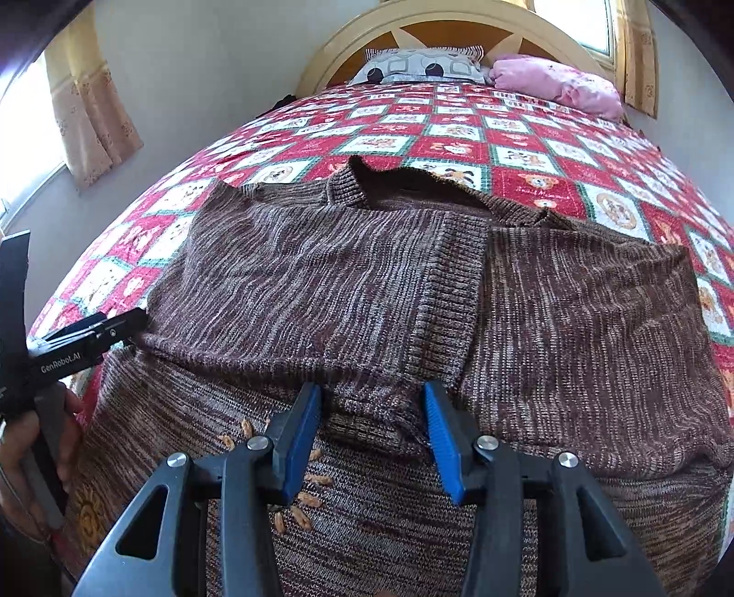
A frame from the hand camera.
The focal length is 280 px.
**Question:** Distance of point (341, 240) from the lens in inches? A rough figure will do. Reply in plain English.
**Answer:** Estimated at 7 in.

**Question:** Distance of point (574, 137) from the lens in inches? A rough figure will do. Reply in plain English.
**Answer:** Estimated at 13 in.

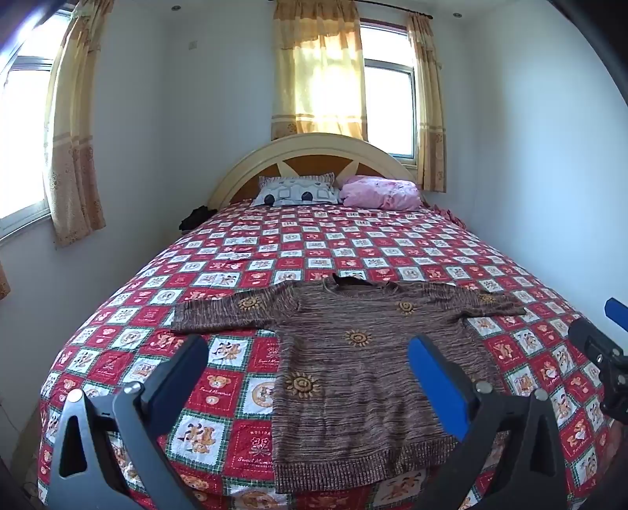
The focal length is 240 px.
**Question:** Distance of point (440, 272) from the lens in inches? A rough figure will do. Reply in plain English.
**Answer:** Estimated at 28 in.

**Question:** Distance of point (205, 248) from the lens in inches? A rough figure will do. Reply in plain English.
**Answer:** Estimated at 37 in.

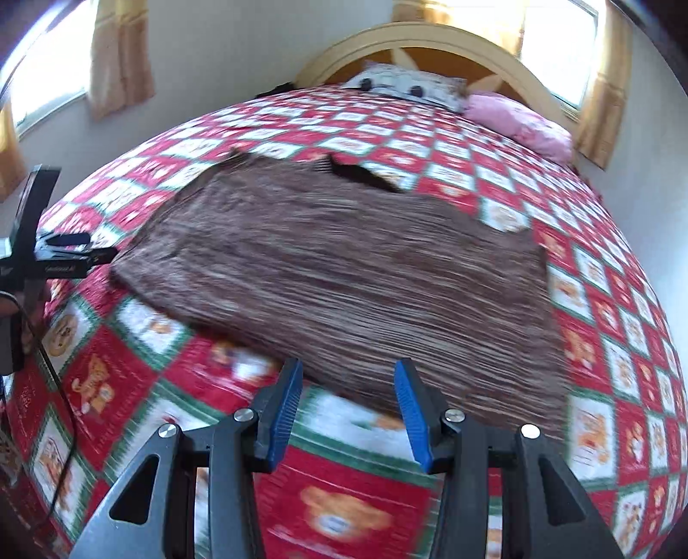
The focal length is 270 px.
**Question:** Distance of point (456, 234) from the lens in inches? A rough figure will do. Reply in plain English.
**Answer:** Estimated at 9 in.

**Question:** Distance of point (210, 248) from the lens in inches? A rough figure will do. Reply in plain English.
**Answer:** Estimated at 8 in.

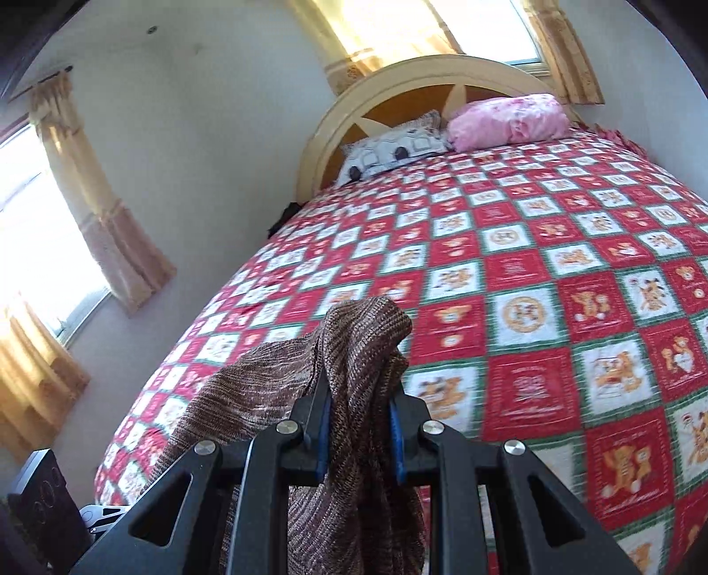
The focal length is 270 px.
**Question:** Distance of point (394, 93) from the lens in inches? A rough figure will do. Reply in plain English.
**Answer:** Estimated at 45 in.

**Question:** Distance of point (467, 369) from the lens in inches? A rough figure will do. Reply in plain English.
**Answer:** Estimated at 10 in.

